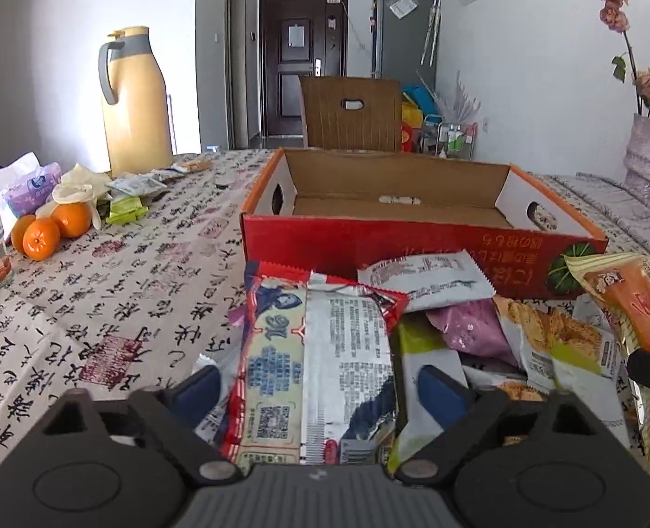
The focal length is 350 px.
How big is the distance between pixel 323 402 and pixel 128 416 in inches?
3.25

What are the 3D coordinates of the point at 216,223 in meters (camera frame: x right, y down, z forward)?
(-0.126, -0.049, 0.390)

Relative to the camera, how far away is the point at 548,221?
33.7cm

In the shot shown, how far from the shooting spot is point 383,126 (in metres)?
1.215

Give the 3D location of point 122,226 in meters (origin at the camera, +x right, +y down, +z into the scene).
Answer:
(-0.261, -0.052, 0.393)

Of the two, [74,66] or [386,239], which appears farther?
[74,66]

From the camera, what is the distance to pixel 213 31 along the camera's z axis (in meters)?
2.501

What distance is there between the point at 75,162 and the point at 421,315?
356.0cm

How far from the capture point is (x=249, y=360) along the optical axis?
5.87 inches

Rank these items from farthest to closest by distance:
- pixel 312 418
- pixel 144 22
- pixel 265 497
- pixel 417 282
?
pixel 144 22
pixel 417 282
pixel 312 418
pixel 265 497

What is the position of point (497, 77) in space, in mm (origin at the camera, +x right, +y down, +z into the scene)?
(947, -1046, 1542)

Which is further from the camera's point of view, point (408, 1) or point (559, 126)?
point (408, 1)

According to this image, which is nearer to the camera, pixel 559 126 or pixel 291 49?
pixel 559 126

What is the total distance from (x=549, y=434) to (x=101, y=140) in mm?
3400

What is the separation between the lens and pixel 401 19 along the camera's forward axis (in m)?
2.396

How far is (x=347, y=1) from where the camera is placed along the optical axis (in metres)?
3.599

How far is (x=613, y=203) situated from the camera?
0.559m

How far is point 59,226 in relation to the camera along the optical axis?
0.341 metres

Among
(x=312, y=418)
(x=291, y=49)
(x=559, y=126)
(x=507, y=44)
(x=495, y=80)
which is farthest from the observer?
(x=291, y=49)

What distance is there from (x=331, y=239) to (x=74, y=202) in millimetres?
349

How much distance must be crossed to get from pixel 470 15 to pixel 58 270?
2.551 m

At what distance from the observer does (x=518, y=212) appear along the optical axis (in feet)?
1.312

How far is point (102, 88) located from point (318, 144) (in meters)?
0.815
